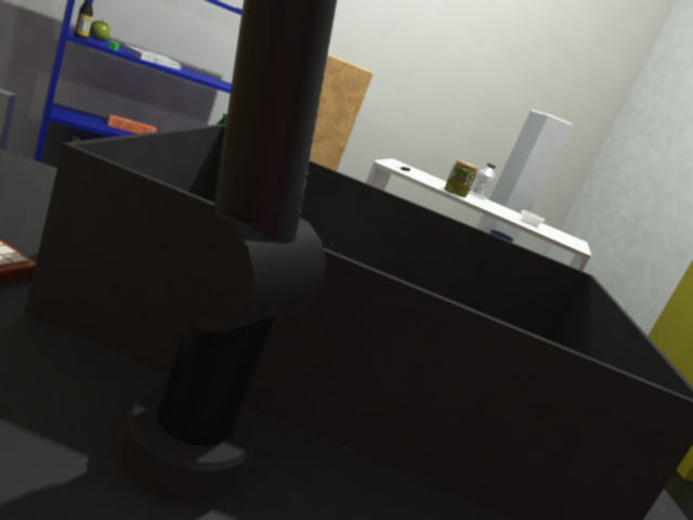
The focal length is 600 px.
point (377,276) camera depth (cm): 51.3
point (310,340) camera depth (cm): 53.7
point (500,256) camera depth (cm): 89.0
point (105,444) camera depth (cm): 45.1
